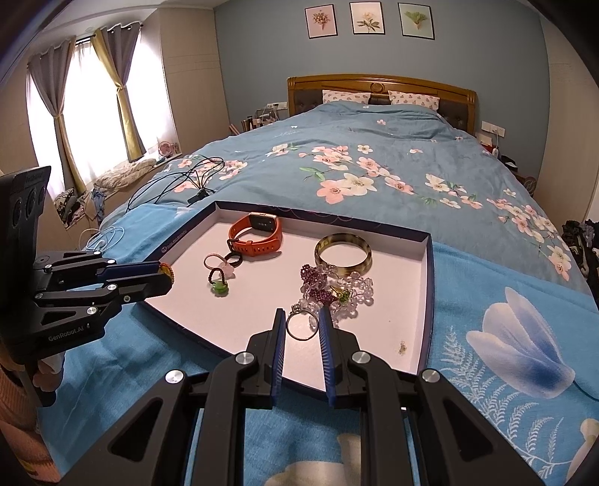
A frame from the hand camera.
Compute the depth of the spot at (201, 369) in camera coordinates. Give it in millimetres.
It's 163 mm away.
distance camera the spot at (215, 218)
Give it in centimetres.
Around 33.0 cm.
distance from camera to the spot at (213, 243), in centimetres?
Close to 29.1 cm.
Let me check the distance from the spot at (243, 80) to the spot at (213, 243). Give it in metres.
They're about 2.735 m apart.
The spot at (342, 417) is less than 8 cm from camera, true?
nope
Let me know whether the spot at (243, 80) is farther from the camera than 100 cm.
yep
